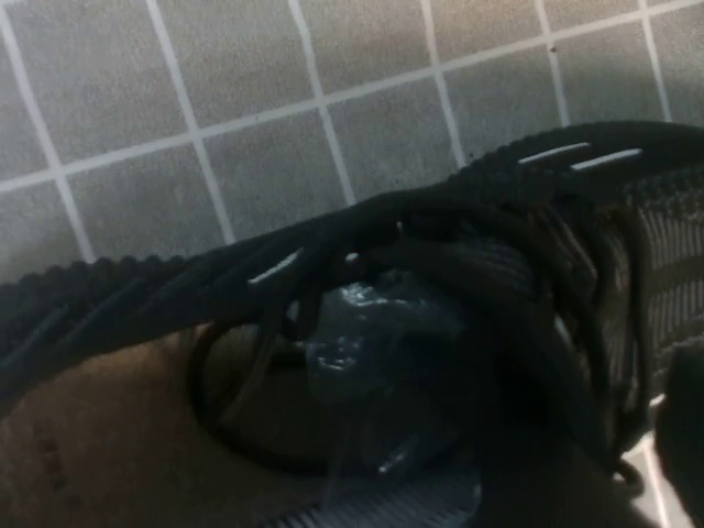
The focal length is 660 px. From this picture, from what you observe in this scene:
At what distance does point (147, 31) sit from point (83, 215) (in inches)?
2.12

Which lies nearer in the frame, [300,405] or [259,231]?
[300,405]

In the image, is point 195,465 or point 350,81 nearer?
point 195,465

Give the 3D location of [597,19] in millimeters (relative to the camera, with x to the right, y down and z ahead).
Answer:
(83, -83, 218)

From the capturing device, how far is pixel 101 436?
0.17m

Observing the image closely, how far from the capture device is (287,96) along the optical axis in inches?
7.68

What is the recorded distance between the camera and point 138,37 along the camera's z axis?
0.18 metres

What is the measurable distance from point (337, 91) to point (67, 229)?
86 millimetres

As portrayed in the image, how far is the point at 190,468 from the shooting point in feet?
0.56

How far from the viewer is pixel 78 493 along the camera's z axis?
0.558 feet

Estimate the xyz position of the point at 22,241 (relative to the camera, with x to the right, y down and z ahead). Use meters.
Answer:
(-0.086, -0.008, 0.180)

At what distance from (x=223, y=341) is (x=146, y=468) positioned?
3.8cm

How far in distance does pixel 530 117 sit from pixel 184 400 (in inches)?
5.45

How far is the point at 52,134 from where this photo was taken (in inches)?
7.09

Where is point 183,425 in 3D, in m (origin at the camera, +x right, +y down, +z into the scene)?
(-0.041, 0.040, 0.172)

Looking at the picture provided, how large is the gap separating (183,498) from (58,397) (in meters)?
0.04

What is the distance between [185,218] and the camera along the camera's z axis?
19.0cm

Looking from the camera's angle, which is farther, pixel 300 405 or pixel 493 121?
pixel 493 121

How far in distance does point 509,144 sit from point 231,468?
0.425 ft

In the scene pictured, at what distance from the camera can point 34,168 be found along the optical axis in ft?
0.59

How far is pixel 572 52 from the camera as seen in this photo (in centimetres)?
21.7
